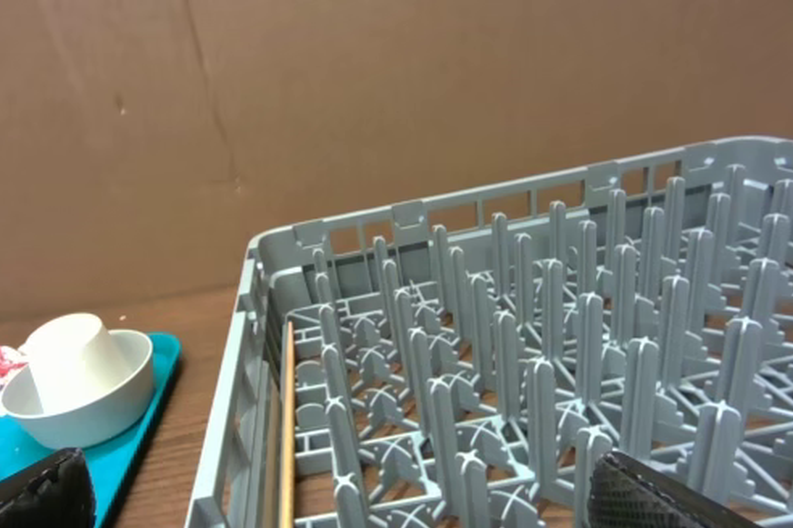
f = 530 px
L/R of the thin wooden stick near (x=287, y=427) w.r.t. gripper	left
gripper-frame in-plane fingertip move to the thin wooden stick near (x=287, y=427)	left: 1.4 in, then down: 6.5 in
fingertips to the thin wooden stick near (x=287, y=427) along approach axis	8.4 in
